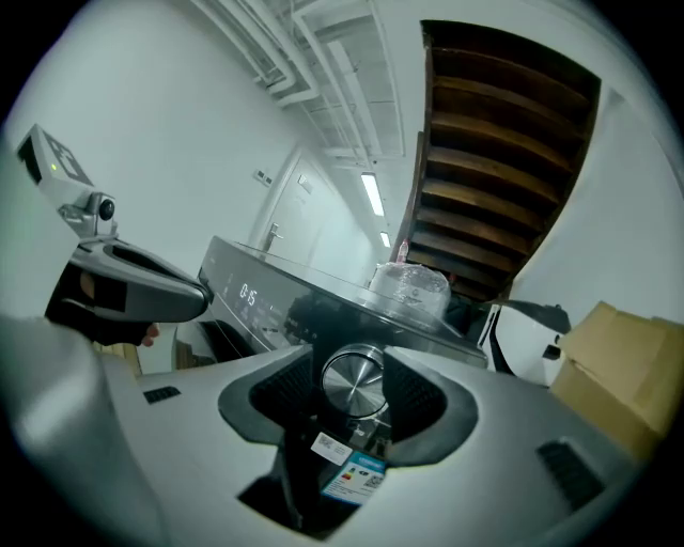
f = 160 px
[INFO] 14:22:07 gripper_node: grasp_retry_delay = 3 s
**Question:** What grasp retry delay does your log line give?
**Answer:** The log line gives a grasp retry delay of 3 s.

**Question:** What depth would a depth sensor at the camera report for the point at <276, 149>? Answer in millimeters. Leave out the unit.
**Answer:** 1331

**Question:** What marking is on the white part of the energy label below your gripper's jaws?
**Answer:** It has coloured rating bars and a square black-and-white code printed on it.

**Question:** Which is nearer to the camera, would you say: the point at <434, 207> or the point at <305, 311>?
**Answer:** point at <305, 311>

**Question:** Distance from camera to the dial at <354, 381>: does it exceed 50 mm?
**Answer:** yes

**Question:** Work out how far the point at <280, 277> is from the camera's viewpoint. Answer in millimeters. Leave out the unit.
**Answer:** 190

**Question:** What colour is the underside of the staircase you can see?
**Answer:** The underside of the staircase is dark brown.

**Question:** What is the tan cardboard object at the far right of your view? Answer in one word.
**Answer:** Box

